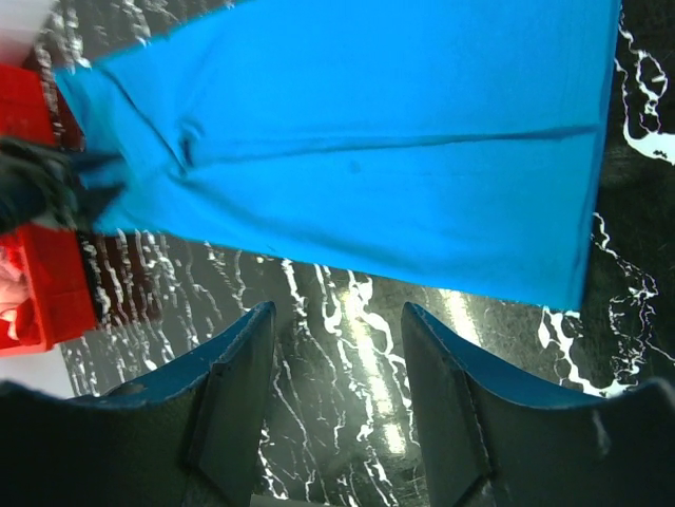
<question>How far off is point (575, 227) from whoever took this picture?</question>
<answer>24.6 cm</answer>
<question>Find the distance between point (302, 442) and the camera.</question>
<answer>42.1 cm</answer>
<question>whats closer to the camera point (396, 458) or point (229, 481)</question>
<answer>Point (229, 481)</answer>
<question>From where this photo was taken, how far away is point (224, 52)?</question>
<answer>38.8 cm</answer>
